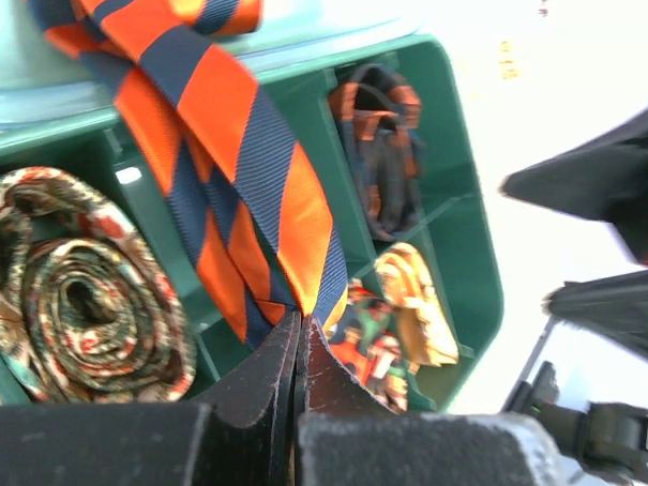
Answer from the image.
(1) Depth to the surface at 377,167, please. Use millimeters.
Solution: 255 mm
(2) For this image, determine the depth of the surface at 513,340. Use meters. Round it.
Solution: 0.57 m
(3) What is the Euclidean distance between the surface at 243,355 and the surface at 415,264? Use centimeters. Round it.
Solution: 14 cm
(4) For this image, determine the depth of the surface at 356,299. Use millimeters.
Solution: 239 mm
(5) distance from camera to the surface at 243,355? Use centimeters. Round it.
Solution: 20 cm
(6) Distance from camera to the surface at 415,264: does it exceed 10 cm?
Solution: Yes
